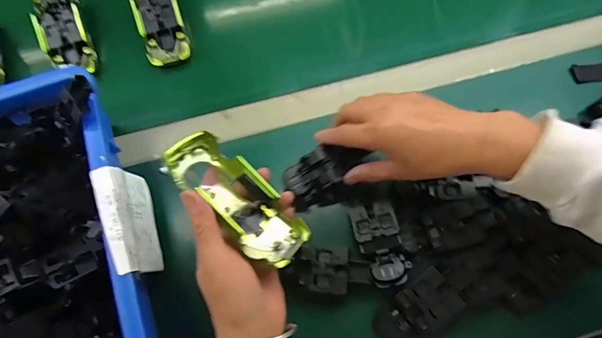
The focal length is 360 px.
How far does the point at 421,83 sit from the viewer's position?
45.8cm

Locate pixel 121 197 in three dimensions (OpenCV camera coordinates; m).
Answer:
(-0.165, 0.026, 0.334)

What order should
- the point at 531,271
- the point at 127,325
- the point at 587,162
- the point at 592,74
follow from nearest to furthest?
the point at 587,162 < the point at 127,325 < the point at 531,271 < the point at 592,74

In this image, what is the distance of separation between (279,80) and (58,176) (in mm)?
273

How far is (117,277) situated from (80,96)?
6.83 inches

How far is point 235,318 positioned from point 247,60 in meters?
0.341

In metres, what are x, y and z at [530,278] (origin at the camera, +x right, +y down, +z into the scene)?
(0.221, 0.105, 0.350)

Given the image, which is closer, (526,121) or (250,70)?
(526,121)

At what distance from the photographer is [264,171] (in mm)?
324

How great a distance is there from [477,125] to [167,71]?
382mm

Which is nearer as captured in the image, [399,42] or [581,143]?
[581,143]

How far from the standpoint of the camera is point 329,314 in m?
0.366

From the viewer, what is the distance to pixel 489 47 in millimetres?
456

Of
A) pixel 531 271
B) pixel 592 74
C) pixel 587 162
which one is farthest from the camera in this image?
pixel 592 74

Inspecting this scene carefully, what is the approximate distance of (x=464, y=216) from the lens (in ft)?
1.200

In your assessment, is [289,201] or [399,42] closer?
[289,201]

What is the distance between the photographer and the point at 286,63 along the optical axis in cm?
48.5

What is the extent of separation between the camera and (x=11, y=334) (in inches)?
10.61

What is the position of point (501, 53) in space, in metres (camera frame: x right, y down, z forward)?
(0.255, -0.147, 0.461)

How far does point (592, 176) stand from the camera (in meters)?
0.254

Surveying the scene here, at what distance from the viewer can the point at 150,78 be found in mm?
475

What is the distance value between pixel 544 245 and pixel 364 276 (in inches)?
6.97

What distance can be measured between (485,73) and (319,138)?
238mm
